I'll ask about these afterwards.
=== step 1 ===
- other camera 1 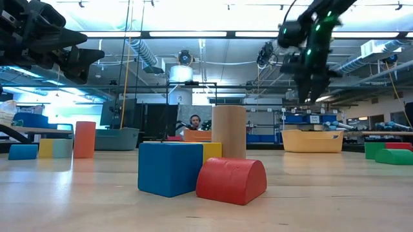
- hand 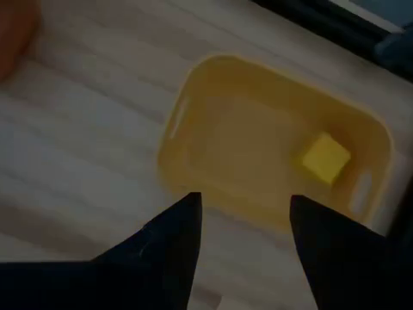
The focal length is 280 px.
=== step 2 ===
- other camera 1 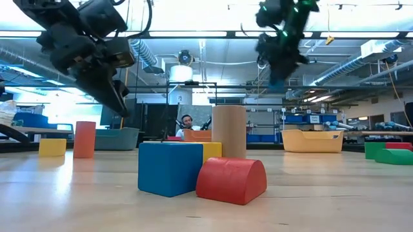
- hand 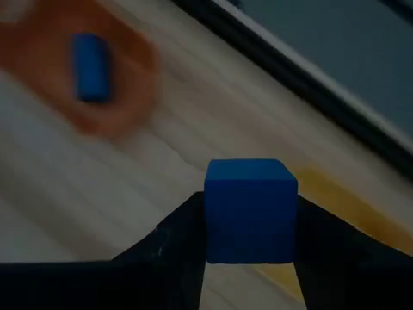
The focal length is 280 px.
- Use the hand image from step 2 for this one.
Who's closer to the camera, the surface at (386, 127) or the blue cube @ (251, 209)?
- the blue cube @ (251, 209)
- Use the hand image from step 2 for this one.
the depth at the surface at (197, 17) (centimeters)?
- 31.4 cm
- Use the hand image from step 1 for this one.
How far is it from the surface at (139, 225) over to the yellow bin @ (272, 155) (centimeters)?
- 13.2 cm
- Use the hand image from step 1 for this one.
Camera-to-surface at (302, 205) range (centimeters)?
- 9.2 cm
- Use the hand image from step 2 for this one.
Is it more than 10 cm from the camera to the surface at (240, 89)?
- yep
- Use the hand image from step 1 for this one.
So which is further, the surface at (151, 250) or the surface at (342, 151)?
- the surface at (342, 151)
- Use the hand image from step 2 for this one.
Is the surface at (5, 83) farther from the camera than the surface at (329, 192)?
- yep
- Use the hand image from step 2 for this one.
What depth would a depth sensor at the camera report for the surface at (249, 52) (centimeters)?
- 30.7 cm
